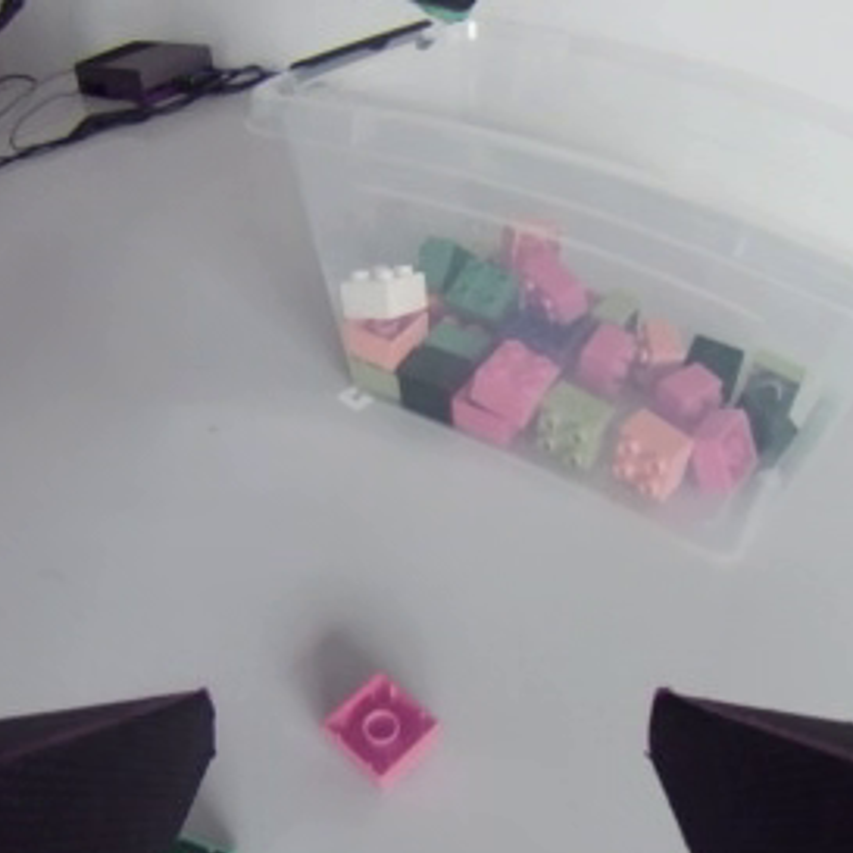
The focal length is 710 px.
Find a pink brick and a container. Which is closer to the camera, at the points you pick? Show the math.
Pink brick: pixel (382, 729), depth ≈ 25.8 cm
Container: pixel (570, 170), depth ≈ 20.4 cm
Compare the depths: 20.4 < 25.8
Closer to the camera: container
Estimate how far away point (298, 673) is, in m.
0.29
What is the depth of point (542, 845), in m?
0.24
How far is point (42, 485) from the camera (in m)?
0.36
